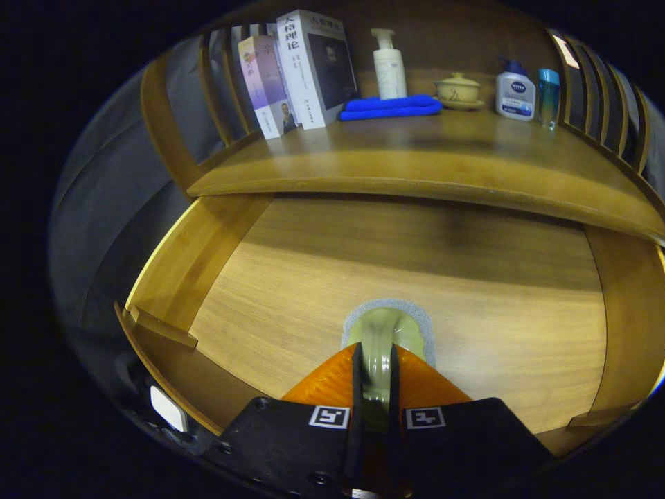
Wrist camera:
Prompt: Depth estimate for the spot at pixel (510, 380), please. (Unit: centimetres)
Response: 10.5 centimetres

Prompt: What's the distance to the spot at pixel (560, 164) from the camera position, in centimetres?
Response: 10.1 centimetres

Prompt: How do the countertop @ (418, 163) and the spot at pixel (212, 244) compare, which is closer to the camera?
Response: the countertop @ (418, 163)

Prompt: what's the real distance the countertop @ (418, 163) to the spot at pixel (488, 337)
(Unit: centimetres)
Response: 16.5 centimetres

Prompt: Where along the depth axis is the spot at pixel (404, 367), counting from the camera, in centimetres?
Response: 9.8 centimetres

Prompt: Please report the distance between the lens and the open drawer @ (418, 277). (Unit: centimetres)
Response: 20.0 centimetres

